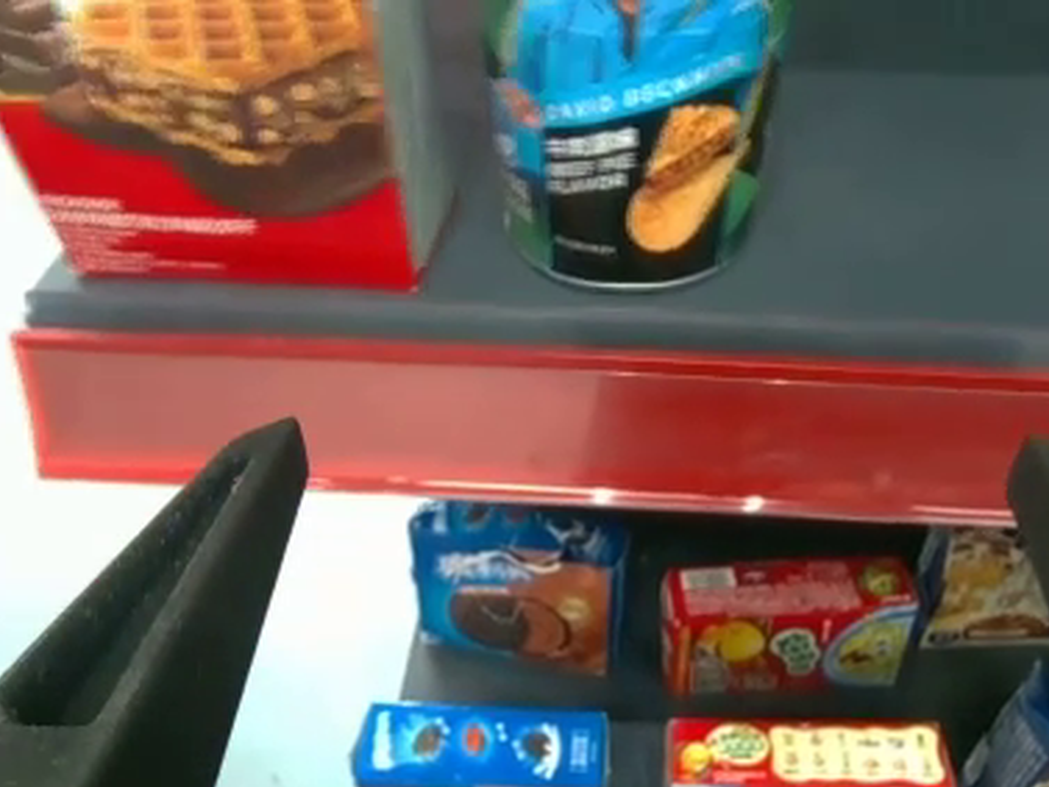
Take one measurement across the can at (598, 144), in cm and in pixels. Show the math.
Actual span ~ 6.1 cm
Endpoints: (496, 144), (763, 144)
Apparent span = 763 - 496 = 267 px
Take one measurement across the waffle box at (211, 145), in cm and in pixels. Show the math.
Actual span ~ 9.6 cm
Endpoints: (12, 145), (438, 145)
Apparent span = 438 - 12 = 426 px
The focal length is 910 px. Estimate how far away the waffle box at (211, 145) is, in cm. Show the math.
Distance from the camera = focal length * actual span / apparent span = 910 * 9.6 / 426 = 20.5 cm
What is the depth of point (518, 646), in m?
0.583
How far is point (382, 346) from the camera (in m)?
0.219
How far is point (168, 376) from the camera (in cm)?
22.4
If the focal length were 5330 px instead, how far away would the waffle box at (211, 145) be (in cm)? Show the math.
Distance from the camera = focal length * actual span / apparent span = 5330 * 9.6 / 426 = 120.1 cm
